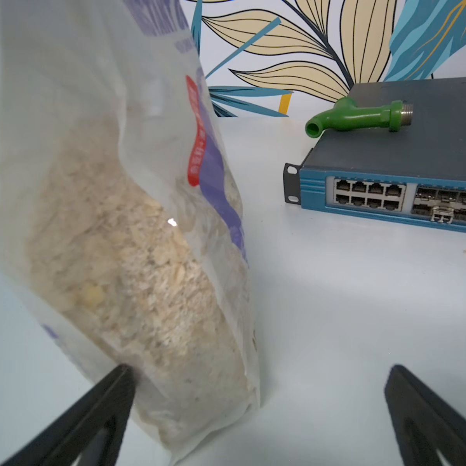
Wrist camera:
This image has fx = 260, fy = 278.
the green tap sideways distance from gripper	9.6cm to the right
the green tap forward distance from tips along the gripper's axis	24.4cm
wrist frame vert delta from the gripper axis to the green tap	6.2cm up
